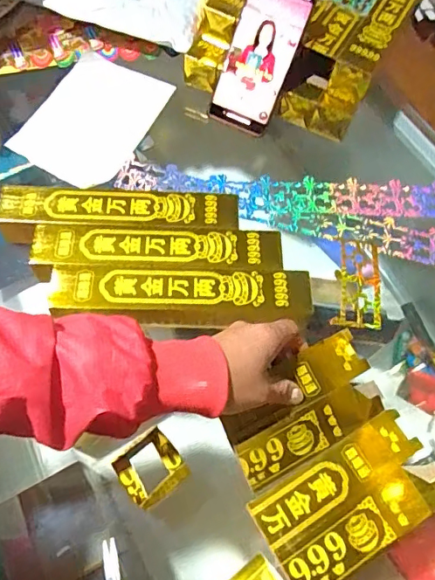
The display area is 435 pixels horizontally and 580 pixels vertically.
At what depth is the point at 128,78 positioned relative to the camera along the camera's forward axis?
1.941ft

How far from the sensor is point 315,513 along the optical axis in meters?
0.403

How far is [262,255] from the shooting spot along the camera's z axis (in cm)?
45.6

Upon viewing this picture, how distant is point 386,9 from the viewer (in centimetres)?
53.2

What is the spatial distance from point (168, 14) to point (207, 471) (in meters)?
0.589

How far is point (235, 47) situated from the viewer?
526 mm

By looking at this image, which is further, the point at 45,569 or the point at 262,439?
the point at 45,569

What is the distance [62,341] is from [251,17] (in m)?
0.405

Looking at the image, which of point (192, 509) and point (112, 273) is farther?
point (192, 509)

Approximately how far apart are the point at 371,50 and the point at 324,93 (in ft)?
0.206

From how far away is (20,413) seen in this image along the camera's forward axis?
29.3cm

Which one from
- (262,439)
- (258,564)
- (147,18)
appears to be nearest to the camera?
(258,564)

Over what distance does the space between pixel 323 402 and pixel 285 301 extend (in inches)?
3.60

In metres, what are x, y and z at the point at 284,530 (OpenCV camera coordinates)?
(0.052, 0.188, 0.398)

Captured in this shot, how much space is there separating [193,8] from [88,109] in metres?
0.185

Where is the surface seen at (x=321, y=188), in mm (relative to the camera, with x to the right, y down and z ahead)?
(115, -113, 537)

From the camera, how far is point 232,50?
0.527 meters

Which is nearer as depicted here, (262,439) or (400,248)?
(262,439)

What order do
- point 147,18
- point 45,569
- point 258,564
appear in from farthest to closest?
point 147,18 → point 45,569 → point 258,564

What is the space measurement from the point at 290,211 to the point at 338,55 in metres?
0.170

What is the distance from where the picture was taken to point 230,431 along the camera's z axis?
1.343ft

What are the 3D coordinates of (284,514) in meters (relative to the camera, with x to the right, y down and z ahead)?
(0.053, 0.177, 0.403)

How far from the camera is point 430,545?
0.562 m
